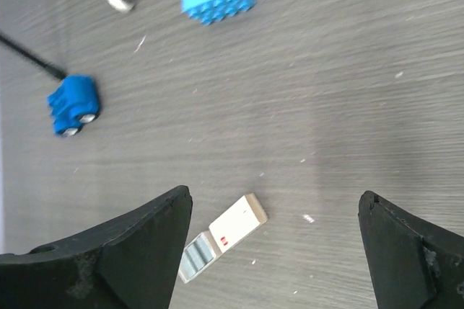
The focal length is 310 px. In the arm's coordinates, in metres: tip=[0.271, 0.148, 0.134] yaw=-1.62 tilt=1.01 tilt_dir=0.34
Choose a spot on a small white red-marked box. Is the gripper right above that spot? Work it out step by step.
Small white red-marked box: pixel (242, 218)
Going straight down, the gripper lands at: (351, 185)
Offset right in the picture ≈ -0.097 m
Offset up in the picture ≈ -0.034 m
Picture right, in the arm's axes = (cos(yaw), sin(yaw)) = (cos(-1.62), sin(-1.62)) = (-0.049, -0.999)
Picture up, in the arm's axes = (-sin(yaw), cos(yaw)) = (0.999, -0.049)
Move = offset right · picture right + offset up · picture up = -0.097 · (-0.049, -0.999) + (-0.034) · (0.999, -0.049) = (-0.029, 0.099) m
New position = tip + move = (0.271, 0.148) + (-0.029, 0.099) = (0.242, 0.247) m
Length of the move = √((-0.029)² + 0.099²) = 0.103 m
Lined up (within 0.02 m)? 0.103 ≥ 0.02, so no
